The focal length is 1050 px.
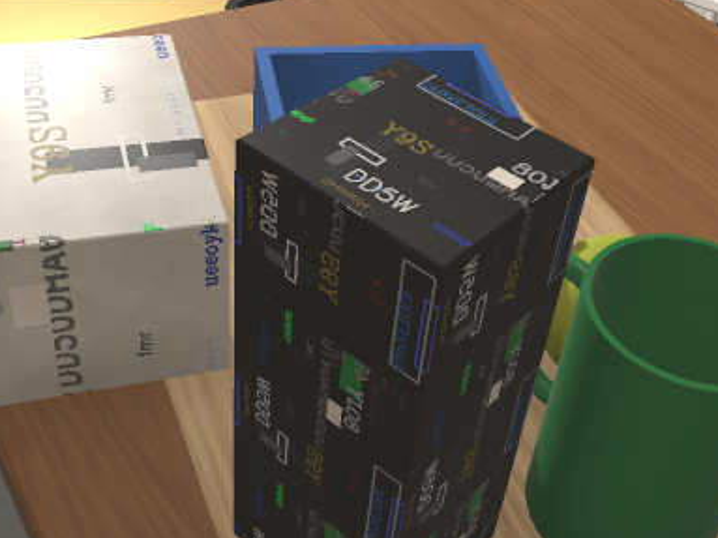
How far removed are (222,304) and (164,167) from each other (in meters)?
0.063

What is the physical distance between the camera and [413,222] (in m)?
0.271

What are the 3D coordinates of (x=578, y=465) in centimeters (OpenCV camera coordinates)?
(8.1, 7.3, 38.6)

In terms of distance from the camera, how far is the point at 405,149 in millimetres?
295

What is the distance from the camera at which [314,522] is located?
0.366 metres

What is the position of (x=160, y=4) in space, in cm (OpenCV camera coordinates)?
(-33.3, -44.3, 176.4)

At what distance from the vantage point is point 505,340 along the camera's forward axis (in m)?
0.318

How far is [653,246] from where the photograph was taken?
39.4 cm

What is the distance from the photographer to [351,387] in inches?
12.23

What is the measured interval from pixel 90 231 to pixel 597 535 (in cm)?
22.6

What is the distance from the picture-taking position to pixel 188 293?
44.2 centimetres

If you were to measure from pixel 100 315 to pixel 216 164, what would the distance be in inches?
7.07

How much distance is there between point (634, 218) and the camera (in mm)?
591

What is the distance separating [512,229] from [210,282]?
193 millimetres

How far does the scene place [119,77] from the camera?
49.6 centimetres

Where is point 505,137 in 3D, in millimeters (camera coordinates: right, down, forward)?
(43, -38, 304)
